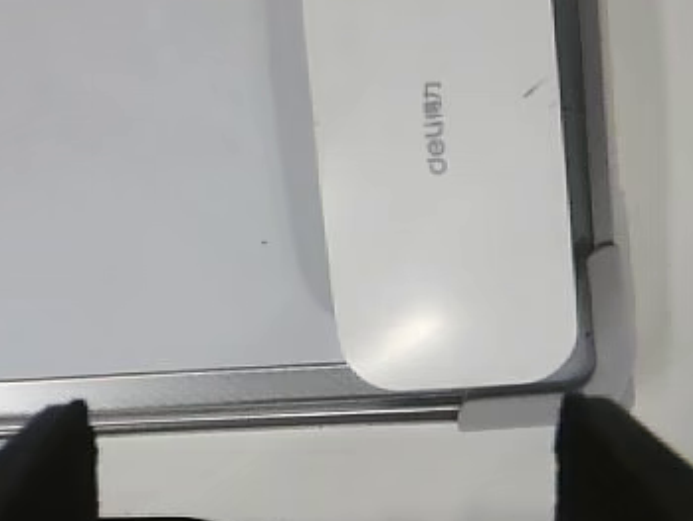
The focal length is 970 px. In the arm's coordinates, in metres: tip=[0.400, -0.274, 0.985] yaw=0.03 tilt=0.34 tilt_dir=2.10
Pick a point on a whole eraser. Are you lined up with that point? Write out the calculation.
Whole eraser: at (436, 115)
Going straight down, the gripper lands at: (398, 288)
Offset right in the picture: about 0.009 m
Offset up in the picture: about 0.046 m
Picture right, in the arm's axes = (cos(yaw), sin(yaw)) = (cos(0.03), sin(0.03)) = (1.000, 0.030)
Picture up, in the arm's axes = (-sin(yaw), cos(yaw)) = (-0.030, 1.000)
Move = offset right * picture right + offset up * picture up = 0.009 * (1.000, 0.030) + 0.046 * (-0.030, 1.000) = (0.008, 0.046) m
New position = tip + move = (0.400, -0.274) + (0.008, 0.046) = (0.408, -0.228) m
Length of the move = sqrt(0.008^2 + 0.046^2) = 0.047 m
Lined up (within 0.02 m)? 0.047 >= 0.02, so no
